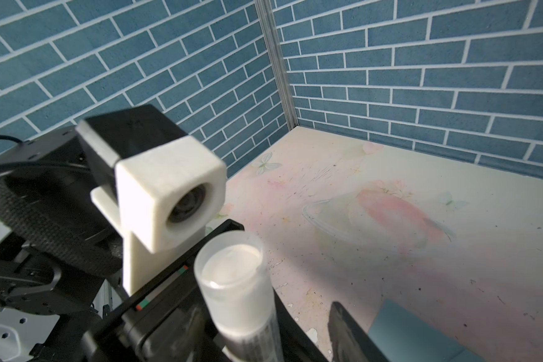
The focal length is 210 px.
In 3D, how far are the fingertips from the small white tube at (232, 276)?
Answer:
That's about 3.5 cm.
